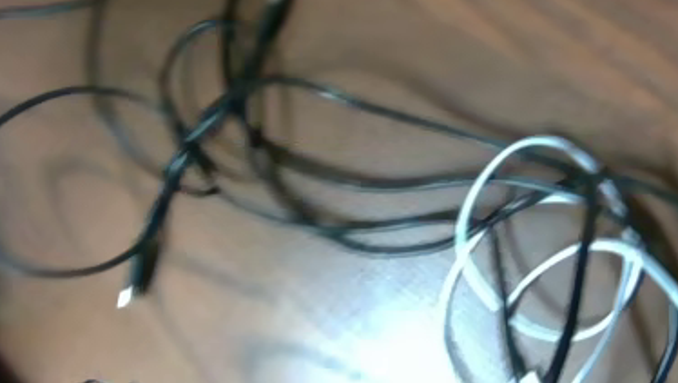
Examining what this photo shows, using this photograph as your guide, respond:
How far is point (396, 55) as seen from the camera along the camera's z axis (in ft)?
1.016

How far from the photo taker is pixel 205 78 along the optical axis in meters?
0.375

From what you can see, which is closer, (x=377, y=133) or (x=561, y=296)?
(x=561, y=296)

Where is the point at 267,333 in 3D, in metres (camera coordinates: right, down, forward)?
(-0.041, 0.084, 0.351)

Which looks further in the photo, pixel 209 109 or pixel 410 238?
pixel 209 109

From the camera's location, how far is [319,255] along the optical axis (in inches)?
13.10

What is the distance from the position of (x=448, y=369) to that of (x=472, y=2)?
0.603 feet

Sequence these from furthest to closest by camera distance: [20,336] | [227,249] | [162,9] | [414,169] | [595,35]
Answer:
[20,336], [162,9], [227,249], [414,169], [595,35]

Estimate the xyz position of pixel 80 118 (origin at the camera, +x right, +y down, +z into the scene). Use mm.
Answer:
(-176, -49, 434)

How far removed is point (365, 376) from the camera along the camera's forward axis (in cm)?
31.7

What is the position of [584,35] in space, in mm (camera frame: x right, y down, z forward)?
(112, -71, 260)

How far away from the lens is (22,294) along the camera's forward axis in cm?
46.9

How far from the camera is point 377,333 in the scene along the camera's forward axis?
31.3 centimetres

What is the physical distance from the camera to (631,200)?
0.248 meters

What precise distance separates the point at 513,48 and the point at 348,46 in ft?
0.298

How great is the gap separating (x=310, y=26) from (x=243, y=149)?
3.22 inches

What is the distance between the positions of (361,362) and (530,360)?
0.307 feet

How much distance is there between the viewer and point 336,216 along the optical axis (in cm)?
32.7

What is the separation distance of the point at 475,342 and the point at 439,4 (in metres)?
0.170

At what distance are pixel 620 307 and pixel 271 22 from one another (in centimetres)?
24.3

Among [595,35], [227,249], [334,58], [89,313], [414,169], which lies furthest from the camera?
[89,313]

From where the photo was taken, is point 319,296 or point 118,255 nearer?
point 319,296

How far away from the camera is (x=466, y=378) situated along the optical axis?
287 millimetres
